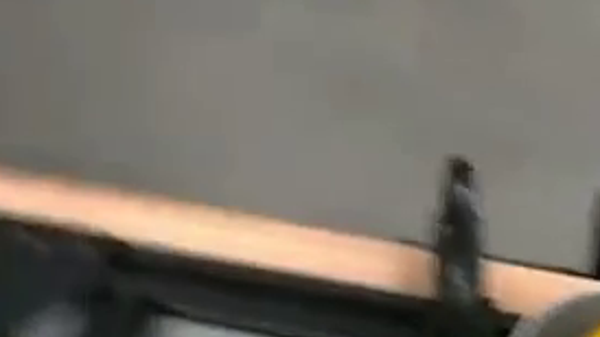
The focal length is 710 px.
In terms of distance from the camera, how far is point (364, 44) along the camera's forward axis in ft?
4.526

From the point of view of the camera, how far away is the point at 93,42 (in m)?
1.451

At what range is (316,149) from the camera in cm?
126.5

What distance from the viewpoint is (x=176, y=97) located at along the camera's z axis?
4.460ft

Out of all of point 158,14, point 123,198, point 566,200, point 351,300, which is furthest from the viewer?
point 158,14

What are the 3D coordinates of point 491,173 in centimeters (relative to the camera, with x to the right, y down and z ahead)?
(33.1, 0.8, 120.3)

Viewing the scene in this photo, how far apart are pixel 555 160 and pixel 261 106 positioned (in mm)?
533

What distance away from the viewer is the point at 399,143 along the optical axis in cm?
125.5

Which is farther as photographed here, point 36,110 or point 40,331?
point 36,110

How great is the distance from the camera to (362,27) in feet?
4.603

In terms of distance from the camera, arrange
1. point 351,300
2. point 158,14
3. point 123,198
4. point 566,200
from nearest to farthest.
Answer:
point 351,300
point 123,198
point 566,200
point 158,14

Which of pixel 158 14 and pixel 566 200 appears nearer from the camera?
pixel 566 200

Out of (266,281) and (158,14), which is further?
(158,14)

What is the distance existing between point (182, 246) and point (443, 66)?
3.724 ft

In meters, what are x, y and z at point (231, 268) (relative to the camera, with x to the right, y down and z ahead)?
(-0.024, 0.035, 0.254)

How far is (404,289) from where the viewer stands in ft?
0.809

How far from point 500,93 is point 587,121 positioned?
6.56 inches

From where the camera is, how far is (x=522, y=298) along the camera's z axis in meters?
0.241

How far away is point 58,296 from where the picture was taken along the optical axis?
0.817ft

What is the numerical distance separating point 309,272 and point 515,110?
1.093m

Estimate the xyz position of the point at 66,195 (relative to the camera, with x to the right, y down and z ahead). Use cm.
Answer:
(-8.8, 1.1, 28.8)

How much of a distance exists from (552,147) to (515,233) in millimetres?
185

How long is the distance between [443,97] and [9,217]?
1101 millimetres
